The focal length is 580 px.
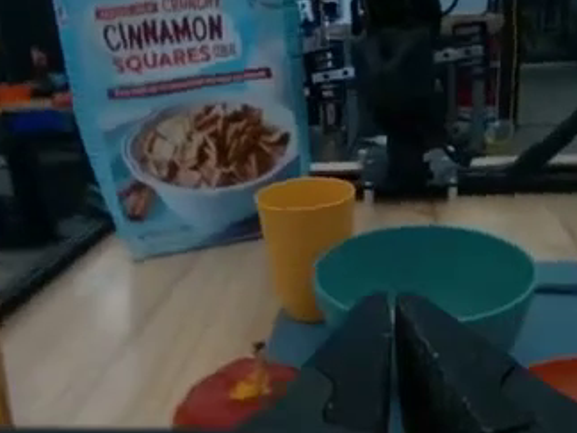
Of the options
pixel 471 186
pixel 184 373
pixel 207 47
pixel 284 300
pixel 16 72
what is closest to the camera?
pixel 184 373

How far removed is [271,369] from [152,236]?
15.17 inches

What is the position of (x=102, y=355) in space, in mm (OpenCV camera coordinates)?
(-145, 109, 467)

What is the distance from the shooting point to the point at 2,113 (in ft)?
10.367

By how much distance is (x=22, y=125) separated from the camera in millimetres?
3274

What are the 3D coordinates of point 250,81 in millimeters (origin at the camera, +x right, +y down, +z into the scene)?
(-38, -141, 608)

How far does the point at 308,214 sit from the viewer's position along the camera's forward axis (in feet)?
1.406

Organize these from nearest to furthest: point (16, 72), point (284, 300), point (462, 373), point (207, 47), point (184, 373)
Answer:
point (462, 373), point (184, 373), point (284, 300), point (207, 47), point (16, 72)

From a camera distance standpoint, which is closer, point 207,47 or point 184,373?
point 184,373

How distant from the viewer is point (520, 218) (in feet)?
2.113

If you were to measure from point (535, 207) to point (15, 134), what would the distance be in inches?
123.56

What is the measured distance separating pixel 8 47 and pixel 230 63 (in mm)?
4417

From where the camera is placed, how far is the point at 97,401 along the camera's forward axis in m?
0.410

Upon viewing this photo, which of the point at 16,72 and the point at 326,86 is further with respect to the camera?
the point at 16,72

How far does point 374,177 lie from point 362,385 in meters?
0.702

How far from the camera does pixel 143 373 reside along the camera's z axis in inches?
17.17

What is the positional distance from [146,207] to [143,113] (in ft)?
0.325

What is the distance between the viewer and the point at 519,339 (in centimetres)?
41.7

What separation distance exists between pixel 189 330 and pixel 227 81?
0.856ft

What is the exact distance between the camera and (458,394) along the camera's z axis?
66mm

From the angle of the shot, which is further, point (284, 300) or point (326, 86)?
point (326, 86)

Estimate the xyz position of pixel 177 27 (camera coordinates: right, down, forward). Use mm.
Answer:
(-107, -184, 576)

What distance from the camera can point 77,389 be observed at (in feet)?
1.400
